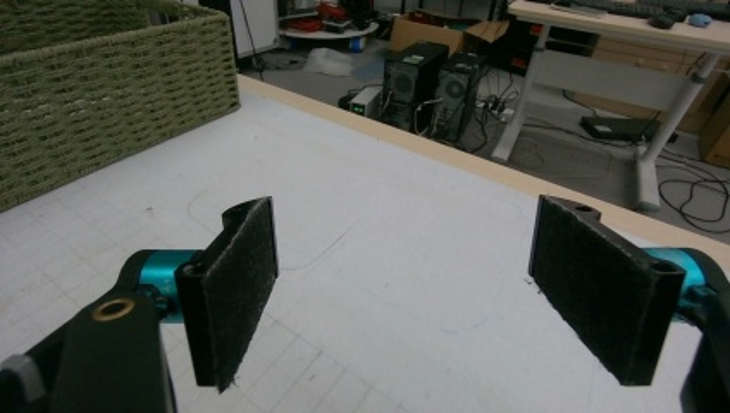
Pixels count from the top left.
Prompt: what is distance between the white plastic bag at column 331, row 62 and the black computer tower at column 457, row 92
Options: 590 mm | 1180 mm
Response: 1180 mm

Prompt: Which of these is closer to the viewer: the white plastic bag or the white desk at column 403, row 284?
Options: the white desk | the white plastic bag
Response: the white desk

